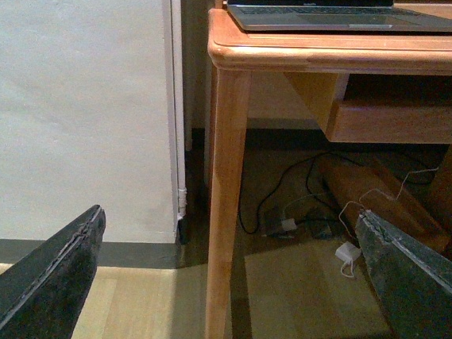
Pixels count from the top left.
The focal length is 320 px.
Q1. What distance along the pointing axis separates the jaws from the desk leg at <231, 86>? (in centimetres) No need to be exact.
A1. Looks like 27 cm.

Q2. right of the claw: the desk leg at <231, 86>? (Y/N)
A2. Y

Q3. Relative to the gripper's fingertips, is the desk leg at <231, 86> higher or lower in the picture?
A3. The desk leg at <231, 86> is higher in the picture.

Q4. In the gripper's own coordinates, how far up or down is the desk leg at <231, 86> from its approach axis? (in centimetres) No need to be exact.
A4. Shift 4 cm down.

